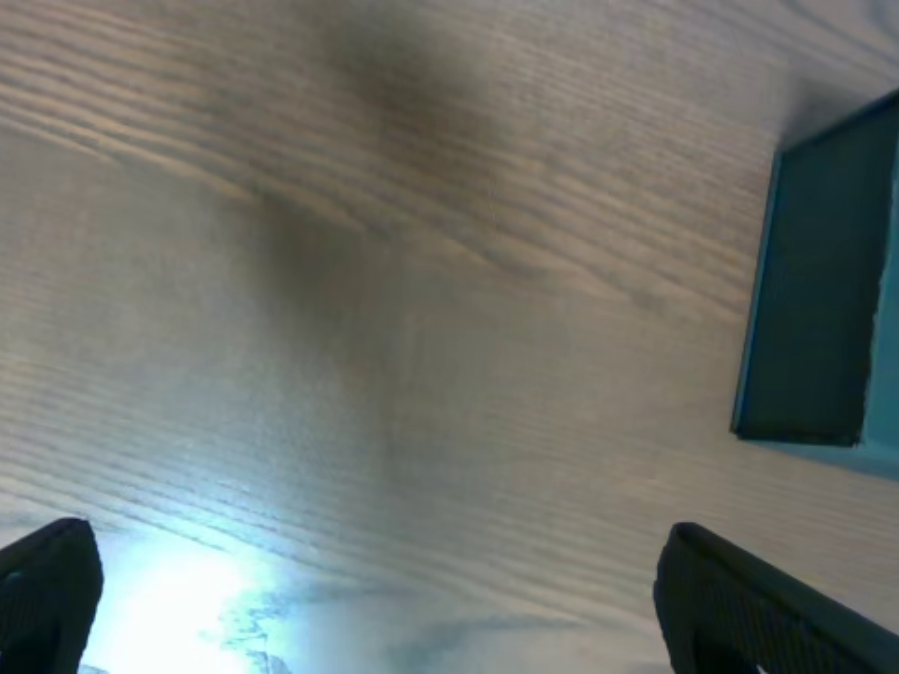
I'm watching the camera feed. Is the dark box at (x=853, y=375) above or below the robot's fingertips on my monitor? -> above
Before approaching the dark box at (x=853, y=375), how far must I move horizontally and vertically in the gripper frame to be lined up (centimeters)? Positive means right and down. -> [23.2, 7.2]
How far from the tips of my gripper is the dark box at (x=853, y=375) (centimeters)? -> 30.4
